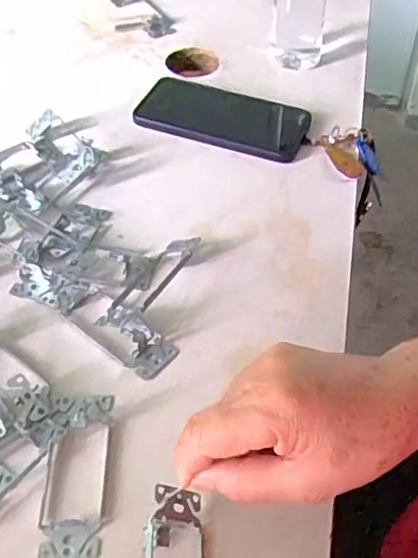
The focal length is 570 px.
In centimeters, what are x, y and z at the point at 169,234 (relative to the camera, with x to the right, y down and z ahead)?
(-3.2, -3.6, 49.6)

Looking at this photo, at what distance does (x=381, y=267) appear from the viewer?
4.461 feet

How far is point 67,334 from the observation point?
431 millimetres

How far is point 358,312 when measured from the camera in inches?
50.71

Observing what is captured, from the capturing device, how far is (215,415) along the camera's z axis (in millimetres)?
281

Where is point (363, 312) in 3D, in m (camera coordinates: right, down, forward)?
(0.357, 0.076, 1.294)

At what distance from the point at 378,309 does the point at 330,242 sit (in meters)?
0.879

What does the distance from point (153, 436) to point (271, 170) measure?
0.276 metres

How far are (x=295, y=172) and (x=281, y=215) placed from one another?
0.193 ft

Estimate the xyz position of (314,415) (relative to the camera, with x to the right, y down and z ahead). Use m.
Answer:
(0.050, 0.065, 0.265)

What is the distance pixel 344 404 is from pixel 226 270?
0.205m

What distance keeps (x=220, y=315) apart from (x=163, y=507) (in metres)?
0.155

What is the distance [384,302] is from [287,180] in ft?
2.869

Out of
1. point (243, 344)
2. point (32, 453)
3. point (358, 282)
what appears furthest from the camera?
point (358, 282)

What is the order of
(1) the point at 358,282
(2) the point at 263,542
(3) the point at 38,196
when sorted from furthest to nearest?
1. (1) the point at 358,282
2. (3) the point at 38,196
3. (2) the point at 263,542

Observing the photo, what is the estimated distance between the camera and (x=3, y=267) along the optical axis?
0.473 meters

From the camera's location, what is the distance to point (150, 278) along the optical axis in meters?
0.458

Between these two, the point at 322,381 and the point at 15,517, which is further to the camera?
the point at 15,517

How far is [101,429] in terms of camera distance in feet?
1.240

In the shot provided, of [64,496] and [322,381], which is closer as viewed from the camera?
[322,381]

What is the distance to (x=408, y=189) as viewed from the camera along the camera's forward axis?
1.547 metres

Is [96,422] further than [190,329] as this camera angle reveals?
No

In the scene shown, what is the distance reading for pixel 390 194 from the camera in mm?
1542
